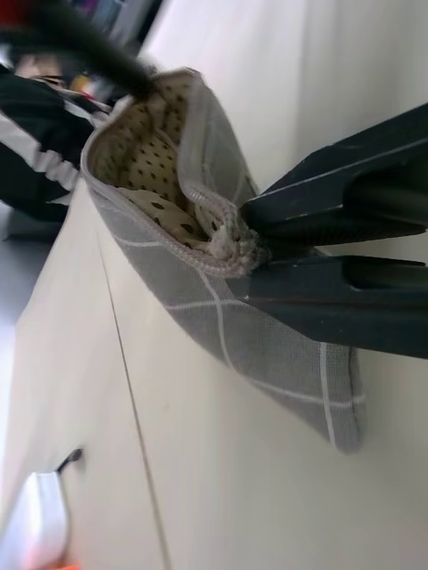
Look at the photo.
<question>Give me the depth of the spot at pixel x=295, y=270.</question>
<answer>In camera coordinates, the spot at pixel x=295, y=270 has a depth of 6.4 cm.</answer>
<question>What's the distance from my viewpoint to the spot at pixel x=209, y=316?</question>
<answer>Judging by eye, the spot at pixel x=209, y=316 is 12.9 cm from the camera.</answer>
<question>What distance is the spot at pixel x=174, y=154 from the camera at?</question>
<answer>From where the picture was taken, the spot at pixel x=174, y=154 is about 15.3 cm away.</answer>
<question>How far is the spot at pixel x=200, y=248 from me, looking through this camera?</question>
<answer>Judging by eye, the spot at pixel x=200, y=248 is 8.0 cm from the camera.</answer>
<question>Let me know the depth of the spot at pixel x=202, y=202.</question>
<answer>From the lens, the spot at pixel x=202, y=202 is about 8.6 cm away.</answer>
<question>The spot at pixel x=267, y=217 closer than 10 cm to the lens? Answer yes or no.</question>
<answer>Yes</answer>
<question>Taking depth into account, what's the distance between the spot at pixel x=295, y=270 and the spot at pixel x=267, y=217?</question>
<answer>In the real scene, the spot at pixel x=295, y=270 and the spot at pixel x=267, y=217 are separated by 1.2 cm, point to point.</answer>
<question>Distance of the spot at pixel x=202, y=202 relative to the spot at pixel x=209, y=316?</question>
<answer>Measured in 3D, the distance from the spot at pixel x=209, y=316 to the spot at pixel x=202, y=202 is 5.4 cm.</answer>
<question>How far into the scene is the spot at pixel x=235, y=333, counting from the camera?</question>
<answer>From where the picture was taken, the spot at pixel x=235, y=333 is about 12.4 cm away.</answer>
